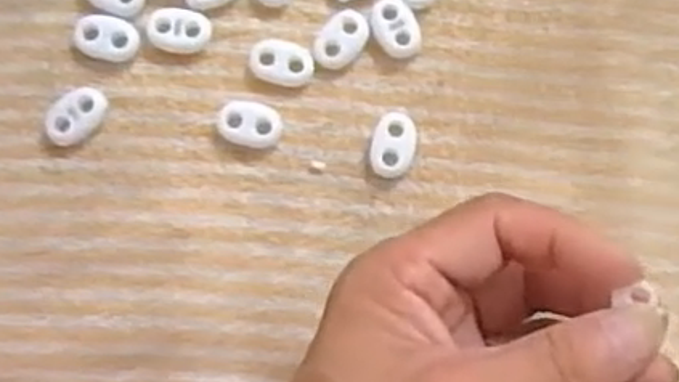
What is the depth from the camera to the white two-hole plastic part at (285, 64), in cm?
34.1
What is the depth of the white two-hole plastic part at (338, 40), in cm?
34.3
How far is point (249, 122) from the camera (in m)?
0.336
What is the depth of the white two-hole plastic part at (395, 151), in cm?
33.9
